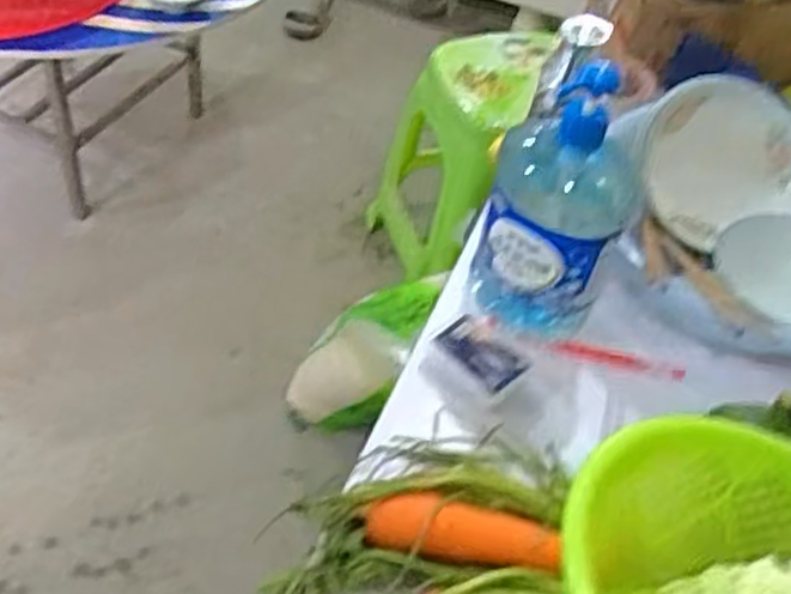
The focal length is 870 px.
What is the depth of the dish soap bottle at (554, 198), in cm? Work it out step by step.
Endpoints: (599, 60), (529, 336)
Physical span: about 24.8 cm
Span in pixels = sqrt((599 - 529)^2 + (336 - 60)^2) = 285 px
Distance from the camera = focal length * physical span / span in pixels = 870 * 24.8 / 285 = 75.7 cm
